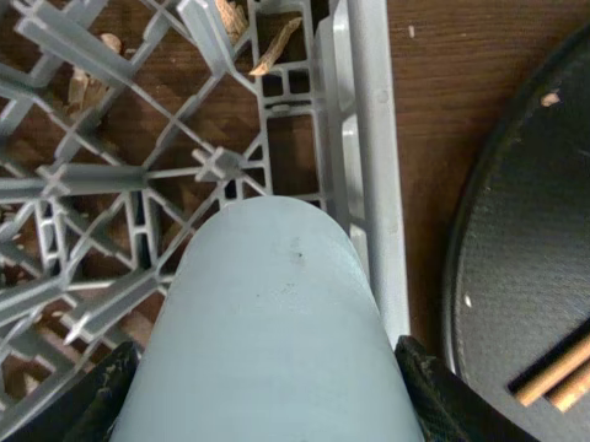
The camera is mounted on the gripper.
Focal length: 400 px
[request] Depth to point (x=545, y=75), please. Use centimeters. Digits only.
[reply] 21.8
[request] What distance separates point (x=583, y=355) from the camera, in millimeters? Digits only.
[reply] 233
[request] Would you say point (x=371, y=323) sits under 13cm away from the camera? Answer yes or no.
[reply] Yes
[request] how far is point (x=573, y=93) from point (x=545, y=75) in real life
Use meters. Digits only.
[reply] 0.020
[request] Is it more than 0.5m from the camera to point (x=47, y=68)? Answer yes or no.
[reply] No
